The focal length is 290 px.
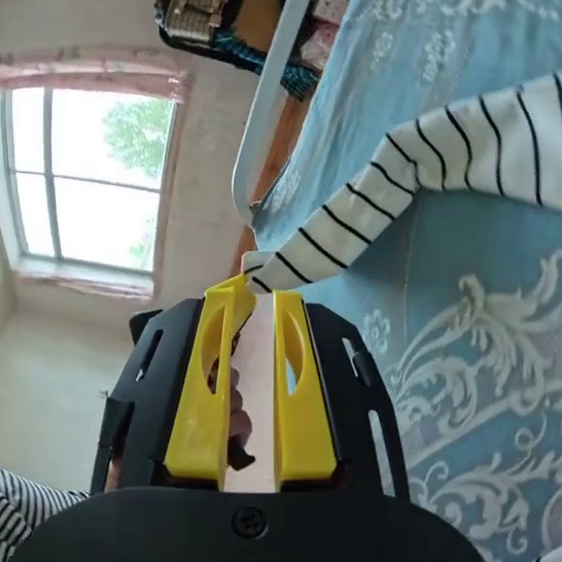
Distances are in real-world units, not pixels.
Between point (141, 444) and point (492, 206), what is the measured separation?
0.277 m

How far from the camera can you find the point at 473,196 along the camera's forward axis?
0.224 meters

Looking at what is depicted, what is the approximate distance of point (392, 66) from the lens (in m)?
0.347

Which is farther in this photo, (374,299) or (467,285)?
(374,299)

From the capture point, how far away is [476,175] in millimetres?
212

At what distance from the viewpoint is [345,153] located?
0.463 meters

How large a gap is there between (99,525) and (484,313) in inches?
9.89

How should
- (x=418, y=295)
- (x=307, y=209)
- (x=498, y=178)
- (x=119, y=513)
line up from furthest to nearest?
(x=307, y=209) → (x=418, y=295) → (x=498, y=178) → (x=119, y=513)

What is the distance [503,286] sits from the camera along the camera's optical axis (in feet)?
0.606

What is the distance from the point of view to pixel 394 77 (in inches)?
13.54

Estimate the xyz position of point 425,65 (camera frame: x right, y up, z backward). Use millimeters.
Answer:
(186, 270, -286)

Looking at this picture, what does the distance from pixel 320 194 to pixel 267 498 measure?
531 millimetres

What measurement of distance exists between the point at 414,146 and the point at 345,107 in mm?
287

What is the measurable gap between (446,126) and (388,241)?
140mm

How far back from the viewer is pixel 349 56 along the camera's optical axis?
46.4cm

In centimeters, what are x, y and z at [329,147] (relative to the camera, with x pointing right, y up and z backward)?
(9.5, 25.1, -51.8)

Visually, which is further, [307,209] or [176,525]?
[307,209]

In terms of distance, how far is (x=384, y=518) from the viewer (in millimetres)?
44

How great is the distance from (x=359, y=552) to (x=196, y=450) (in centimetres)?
4.2

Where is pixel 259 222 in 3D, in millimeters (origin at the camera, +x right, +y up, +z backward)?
(-62, 175, -859)

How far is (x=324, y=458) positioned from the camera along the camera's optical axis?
0.061 m

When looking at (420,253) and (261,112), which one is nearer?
(420,253)

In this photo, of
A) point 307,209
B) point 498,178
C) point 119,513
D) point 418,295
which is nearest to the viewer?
point 119,513
